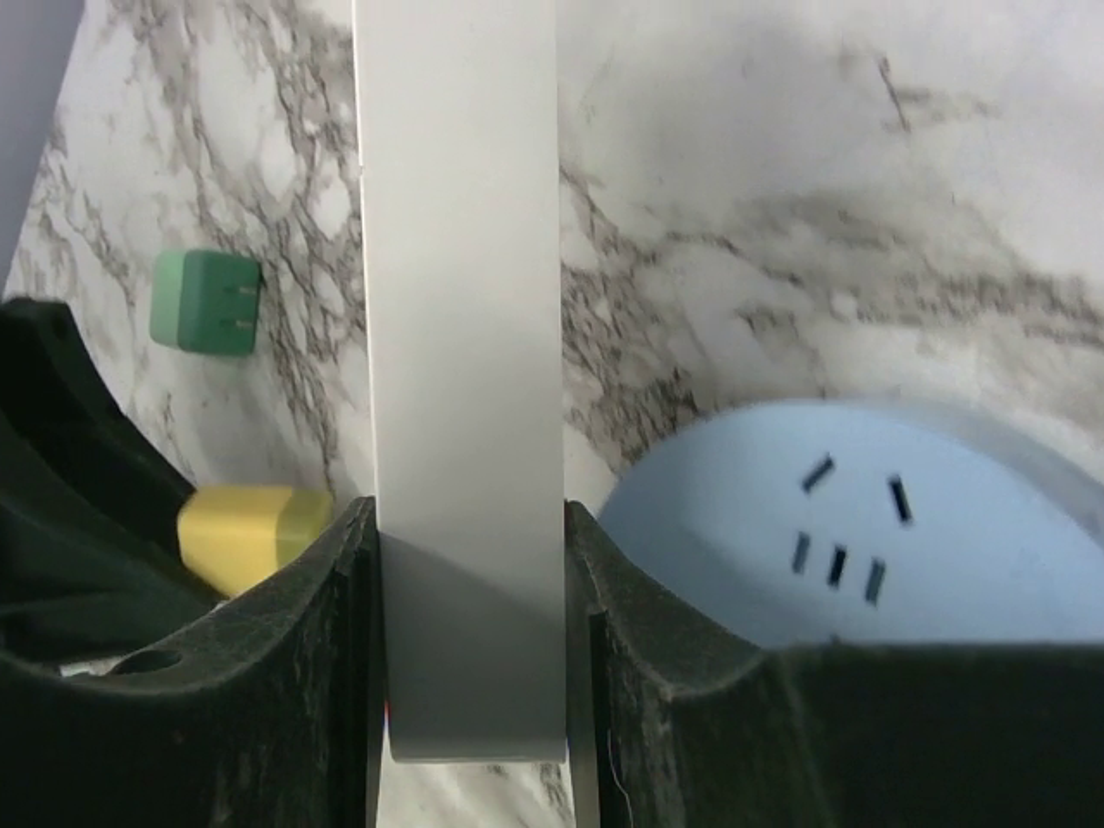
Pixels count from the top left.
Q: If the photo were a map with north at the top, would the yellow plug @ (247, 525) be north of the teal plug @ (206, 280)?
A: no
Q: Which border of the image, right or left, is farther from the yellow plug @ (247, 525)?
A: right
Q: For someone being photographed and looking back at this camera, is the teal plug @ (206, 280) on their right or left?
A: right
